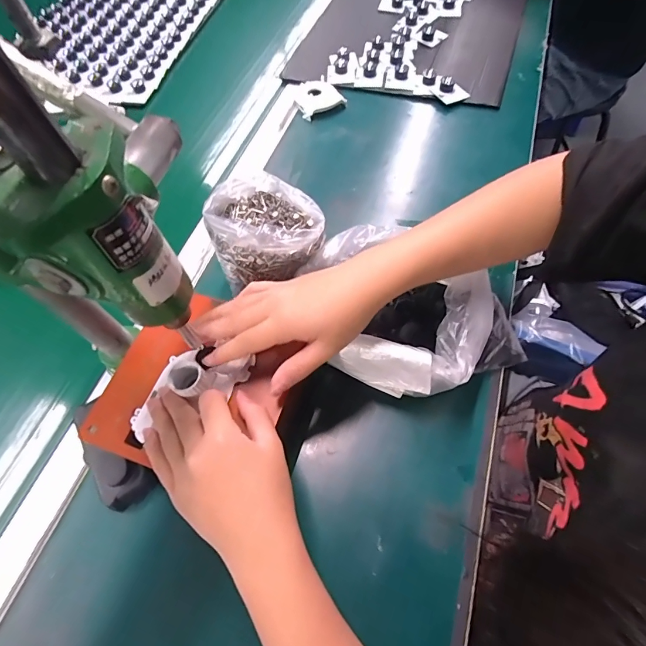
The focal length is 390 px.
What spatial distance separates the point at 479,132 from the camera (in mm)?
553

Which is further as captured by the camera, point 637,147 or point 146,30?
point 146,30

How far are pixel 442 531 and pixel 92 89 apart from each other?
81.1cm

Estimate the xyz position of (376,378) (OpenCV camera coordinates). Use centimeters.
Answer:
(4.7, 5.0, 34.5)

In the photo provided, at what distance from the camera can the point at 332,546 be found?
318 millimetres

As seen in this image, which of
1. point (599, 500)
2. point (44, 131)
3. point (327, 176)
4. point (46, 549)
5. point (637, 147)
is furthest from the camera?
point (327, 176)

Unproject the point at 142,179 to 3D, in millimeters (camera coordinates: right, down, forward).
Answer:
(-102, -81, 218)

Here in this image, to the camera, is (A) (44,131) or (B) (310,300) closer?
(A) (44,131)

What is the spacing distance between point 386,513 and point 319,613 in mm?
110

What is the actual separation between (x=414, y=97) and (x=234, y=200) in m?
0.368

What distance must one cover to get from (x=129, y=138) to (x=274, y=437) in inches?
8.46

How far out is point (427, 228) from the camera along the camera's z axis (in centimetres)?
32.1

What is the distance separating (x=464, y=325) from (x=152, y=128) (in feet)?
0.902

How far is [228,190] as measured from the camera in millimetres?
391

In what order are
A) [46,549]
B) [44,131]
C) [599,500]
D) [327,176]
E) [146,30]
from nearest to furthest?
[44,131] → [599,500] → [46,549] → [327,176] → [146,30]

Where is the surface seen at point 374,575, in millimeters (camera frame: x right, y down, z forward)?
(41, 200, 307)

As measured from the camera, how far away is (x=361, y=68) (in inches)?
24.25

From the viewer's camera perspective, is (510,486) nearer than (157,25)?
Yes

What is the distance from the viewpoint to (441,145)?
0.550m

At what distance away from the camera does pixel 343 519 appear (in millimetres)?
333

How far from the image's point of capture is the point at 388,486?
34.9 centimetres

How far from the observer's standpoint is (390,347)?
326 millimetres

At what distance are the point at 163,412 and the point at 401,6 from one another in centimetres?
80.8
